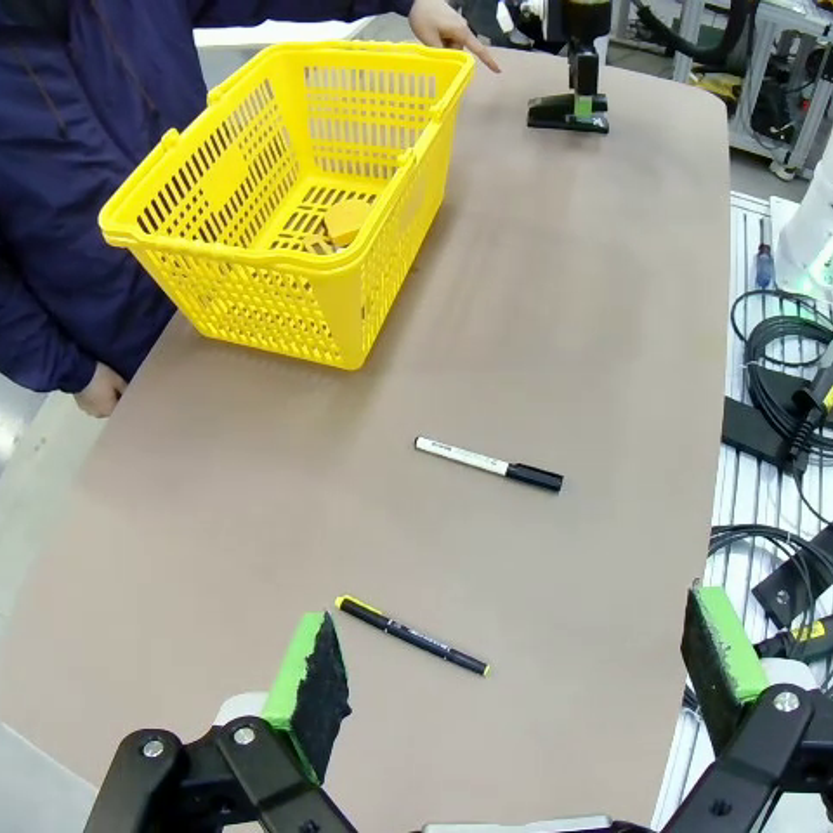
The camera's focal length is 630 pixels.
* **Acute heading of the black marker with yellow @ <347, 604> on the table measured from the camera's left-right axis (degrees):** 27 degrees
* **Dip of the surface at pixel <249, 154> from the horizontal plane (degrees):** 84 degrees
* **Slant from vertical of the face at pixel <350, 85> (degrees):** 10 degrees
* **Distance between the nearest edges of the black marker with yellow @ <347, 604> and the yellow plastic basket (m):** 0.196 meters
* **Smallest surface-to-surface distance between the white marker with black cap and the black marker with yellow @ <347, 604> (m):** 0.148 meters
